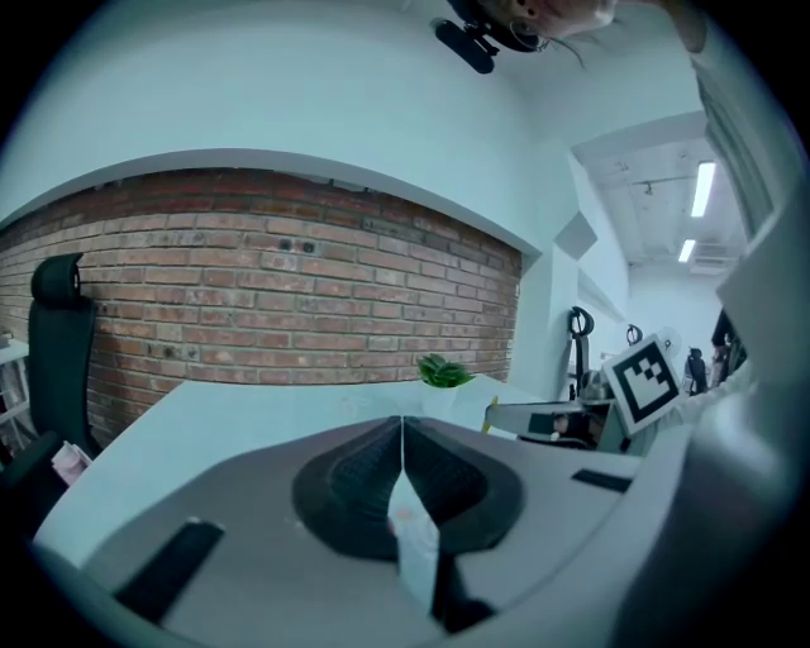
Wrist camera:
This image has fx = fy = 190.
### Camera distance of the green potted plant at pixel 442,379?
Looks like 471 mm.

